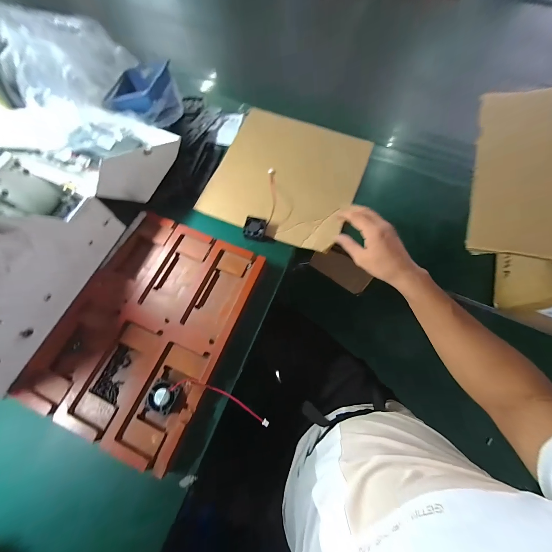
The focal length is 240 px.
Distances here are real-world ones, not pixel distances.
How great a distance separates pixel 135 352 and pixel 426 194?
646 millimetres

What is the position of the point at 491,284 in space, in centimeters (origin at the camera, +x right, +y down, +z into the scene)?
(39.2, 1.5, 43.1)

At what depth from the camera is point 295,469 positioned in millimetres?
422

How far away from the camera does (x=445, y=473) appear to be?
0.27 m

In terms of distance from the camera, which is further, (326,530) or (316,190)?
(316,190)

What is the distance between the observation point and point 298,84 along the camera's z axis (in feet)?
3.17

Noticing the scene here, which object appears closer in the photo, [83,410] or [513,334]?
[83,410]

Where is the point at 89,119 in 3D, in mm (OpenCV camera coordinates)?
(-371, -311, 470)

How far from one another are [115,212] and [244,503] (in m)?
0.58

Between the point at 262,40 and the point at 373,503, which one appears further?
the point at 262,40

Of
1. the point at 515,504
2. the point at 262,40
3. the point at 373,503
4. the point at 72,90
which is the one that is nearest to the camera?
the point at 515,504

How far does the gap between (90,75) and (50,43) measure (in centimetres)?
7.9

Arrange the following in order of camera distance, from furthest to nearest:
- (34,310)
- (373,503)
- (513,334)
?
(513,334)
(34,310)
(373,503)

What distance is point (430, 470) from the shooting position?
0.902 feet

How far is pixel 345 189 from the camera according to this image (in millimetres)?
493

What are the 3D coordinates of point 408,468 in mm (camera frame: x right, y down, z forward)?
(160, 233, 286)

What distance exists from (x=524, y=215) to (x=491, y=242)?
66mm

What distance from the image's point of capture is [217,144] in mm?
547

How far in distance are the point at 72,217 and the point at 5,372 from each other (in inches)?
9.49

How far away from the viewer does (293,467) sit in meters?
0.44

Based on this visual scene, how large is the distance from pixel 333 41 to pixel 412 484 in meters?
1.23

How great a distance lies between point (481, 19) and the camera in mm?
758

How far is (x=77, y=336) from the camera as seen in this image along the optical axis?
384mm
